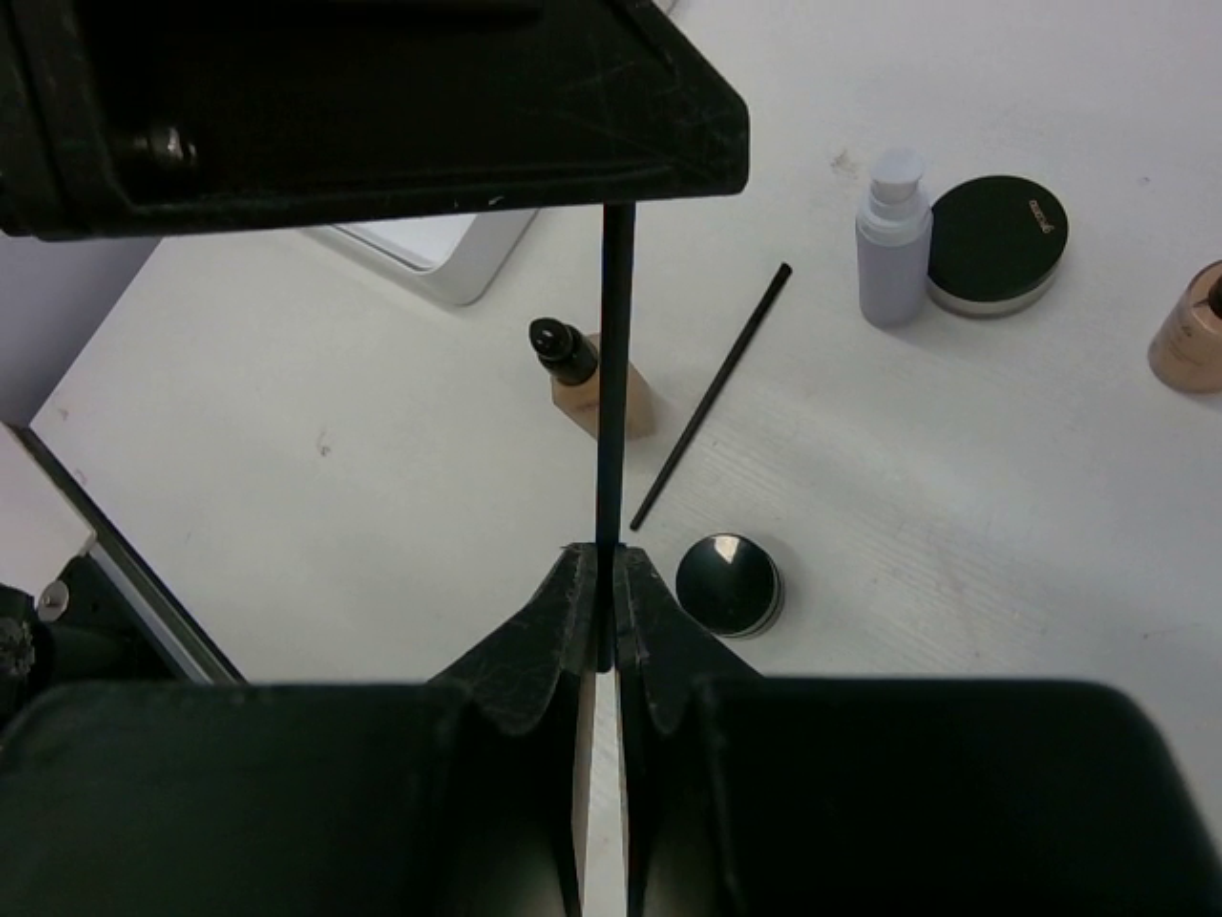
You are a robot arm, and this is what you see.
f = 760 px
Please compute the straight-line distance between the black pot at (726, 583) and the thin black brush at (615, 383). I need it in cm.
21.3 cm.

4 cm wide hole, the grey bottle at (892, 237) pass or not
Yes.

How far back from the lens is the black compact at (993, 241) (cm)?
34.1 cm.

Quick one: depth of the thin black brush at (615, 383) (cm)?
13.7 cm.

